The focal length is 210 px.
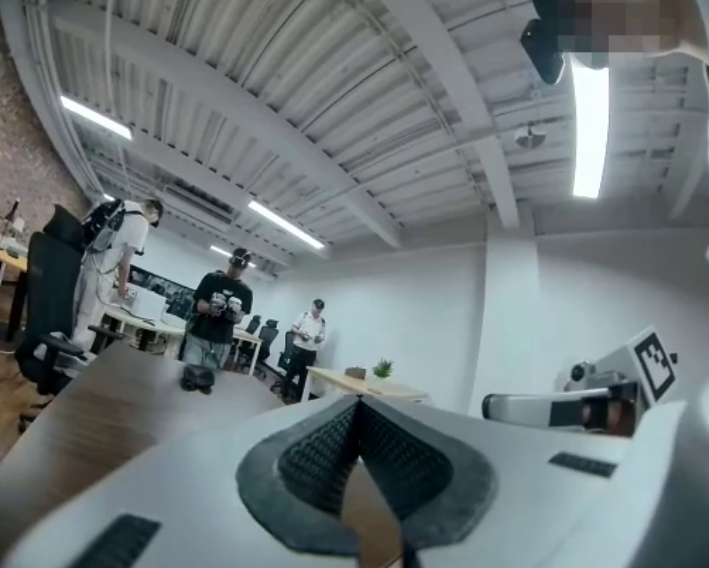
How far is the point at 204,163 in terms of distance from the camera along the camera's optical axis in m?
2.564

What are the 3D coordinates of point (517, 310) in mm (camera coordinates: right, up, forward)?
(1528, -240, 1708)

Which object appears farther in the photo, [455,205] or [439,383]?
[455,205]

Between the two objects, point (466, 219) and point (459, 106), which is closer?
point (459, 106)

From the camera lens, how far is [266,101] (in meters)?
1.620

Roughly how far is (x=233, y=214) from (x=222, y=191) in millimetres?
999

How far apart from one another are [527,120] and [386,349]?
2.871 meters

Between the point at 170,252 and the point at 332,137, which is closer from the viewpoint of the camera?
the point at 332,137

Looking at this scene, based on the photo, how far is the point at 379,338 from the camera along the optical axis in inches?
113.30

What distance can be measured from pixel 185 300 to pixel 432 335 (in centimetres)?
580.2

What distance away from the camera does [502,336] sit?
1726mm

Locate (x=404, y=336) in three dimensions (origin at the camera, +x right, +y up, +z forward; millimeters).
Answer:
(641, -678, 2640)

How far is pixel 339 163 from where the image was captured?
7.412ft

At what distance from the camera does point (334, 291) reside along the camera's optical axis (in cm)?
378.0

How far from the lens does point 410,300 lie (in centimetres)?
276.7

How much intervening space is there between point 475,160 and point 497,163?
1.661 ft

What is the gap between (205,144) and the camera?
2227mm

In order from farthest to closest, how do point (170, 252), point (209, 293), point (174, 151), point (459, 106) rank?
point (170, 252)
point (174, 151)
point (209, 293)
point (459, 106)

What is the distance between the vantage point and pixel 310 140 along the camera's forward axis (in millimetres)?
2039

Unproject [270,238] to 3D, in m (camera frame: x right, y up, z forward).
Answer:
(-1.909, 1.050, 4.624)

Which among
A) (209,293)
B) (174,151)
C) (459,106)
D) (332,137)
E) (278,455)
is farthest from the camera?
(174,151)

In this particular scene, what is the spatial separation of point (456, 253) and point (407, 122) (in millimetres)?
1627

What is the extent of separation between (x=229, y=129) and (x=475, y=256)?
10.820ft
